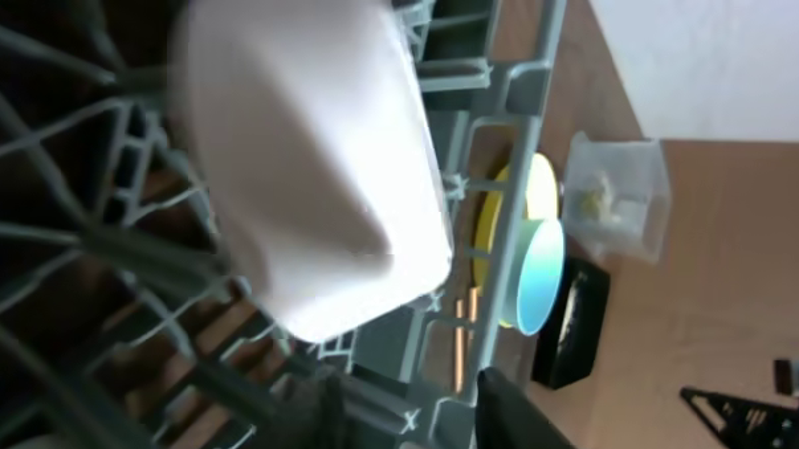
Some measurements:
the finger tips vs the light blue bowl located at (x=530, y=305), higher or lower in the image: Lower.
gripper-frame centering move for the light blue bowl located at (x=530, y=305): Right 14 cm / down 20 cm.
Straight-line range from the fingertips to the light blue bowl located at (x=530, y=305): 40 cm.
